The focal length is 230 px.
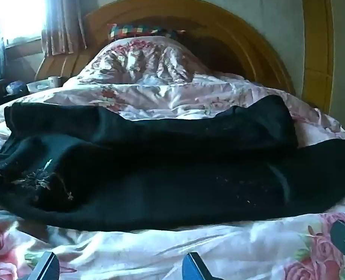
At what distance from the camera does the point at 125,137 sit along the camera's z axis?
0.364 meters

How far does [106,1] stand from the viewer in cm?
159.0

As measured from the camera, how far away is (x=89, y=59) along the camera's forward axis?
169.1 cm

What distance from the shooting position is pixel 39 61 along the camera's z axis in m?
1.671

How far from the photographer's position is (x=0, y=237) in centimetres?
18.6

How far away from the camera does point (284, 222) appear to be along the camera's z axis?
9.24 inches

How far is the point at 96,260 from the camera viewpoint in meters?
0.178

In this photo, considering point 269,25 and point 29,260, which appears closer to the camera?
point 29,260

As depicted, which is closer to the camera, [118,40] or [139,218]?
[139,218]

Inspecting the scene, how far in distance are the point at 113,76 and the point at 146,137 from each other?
852 millimetres

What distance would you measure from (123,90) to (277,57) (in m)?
1.725

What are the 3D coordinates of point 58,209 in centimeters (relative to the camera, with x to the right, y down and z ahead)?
(-13.7, 8.2, 24.6)

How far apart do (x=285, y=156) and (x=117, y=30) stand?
1.547 metres

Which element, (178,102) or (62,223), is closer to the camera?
(62,223)

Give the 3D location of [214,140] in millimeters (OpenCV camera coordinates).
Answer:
(72, 0, 396)

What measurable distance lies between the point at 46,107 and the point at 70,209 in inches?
8.89

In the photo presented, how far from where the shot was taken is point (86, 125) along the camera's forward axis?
0.392 m
